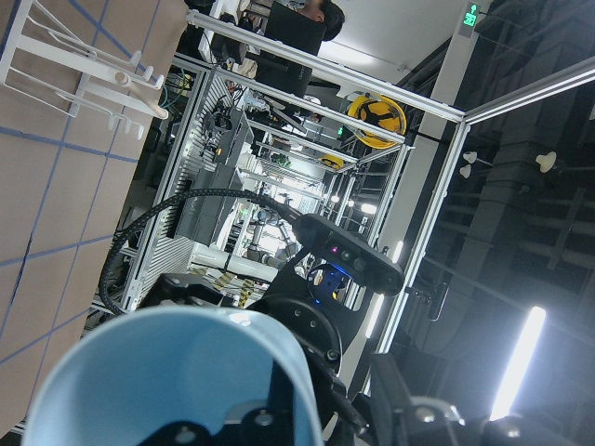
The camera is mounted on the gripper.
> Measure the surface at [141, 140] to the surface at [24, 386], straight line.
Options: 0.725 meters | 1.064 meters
0.725 meters
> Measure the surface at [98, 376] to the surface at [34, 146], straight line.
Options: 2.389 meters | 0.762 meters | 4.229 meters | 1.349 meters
0.762 meters
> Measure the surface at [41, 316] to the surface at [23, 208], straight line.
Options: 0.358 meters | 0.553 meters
0.358 meters
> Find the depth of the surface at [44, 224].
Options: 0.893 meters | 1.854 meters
0.893 meters
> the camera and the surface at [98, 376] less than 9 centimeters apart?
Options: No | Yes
No
